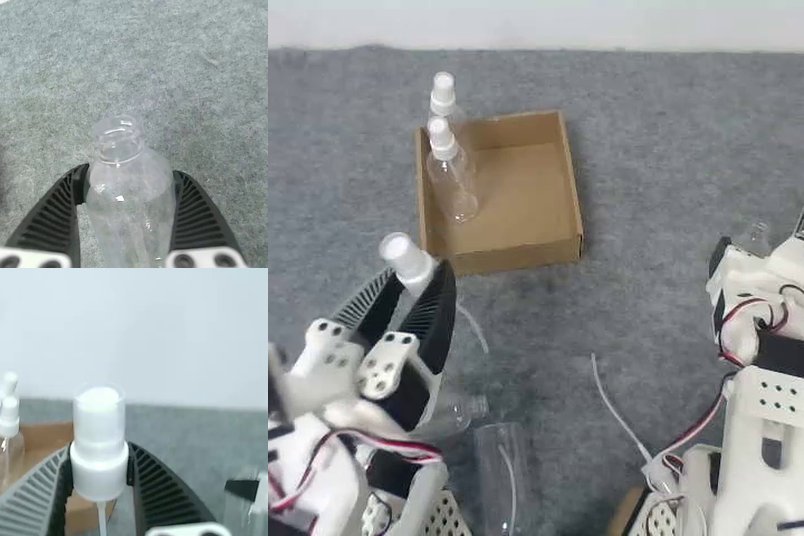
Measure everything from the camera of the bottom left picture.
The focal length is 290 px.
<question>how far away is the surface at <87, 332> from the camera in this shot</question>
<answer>24.0 in.</answer>
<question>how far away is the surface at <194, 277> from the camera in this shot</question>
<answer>24.5 in.</answer>
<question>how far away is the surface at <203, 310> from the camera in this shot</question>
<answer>26.6 in.</answer>
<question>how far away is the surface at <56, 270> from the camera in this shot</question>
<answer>19.6 in.</answer>
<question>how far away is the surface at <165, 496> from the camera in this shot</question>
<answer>3.7 in.</answer>
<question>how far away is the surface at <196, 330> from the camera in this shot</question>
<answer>27.5 in.</answer>
